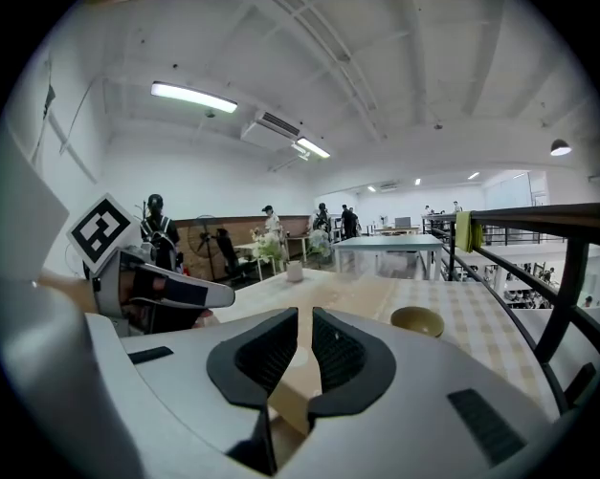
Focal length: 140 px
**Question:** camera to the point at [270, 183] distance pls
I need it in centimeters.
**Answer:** It's about 366.5 centimeters away.

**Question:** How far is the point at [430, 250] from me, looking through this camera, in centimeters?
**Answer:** 107.8 centimeters, roughly.

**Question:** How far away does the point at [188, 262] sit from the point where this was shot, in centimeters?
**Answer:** Roughly 233.0 centimeters.

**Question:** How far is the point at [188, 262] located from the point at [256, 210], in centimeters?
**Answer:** About 186.3 centimeters apart.

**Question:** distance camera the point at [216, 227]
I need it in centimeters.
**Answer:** It's about 269.7 centimeters away.

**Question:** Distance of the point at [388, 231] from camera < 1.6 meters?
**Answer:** no

